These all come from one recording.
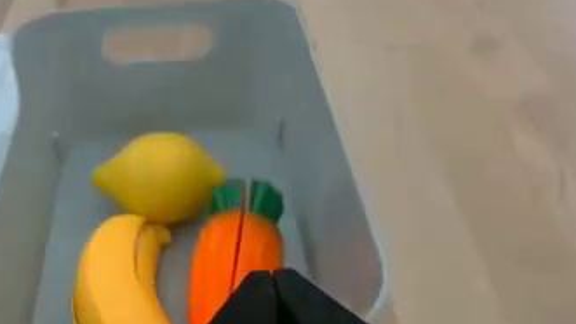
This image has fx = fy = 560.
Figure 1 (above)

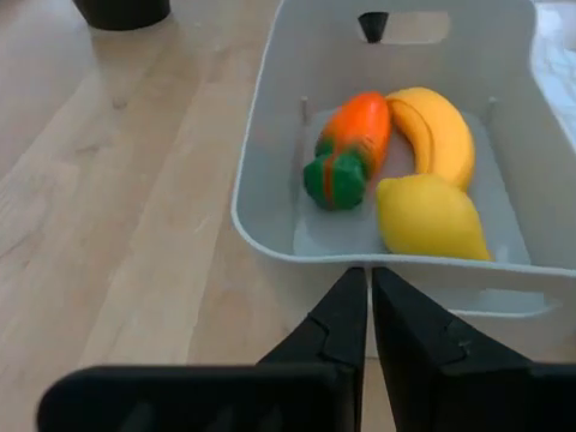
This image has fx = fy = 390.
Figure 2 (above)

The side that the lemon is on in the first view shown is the left.
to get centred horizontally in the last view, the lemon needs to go left.
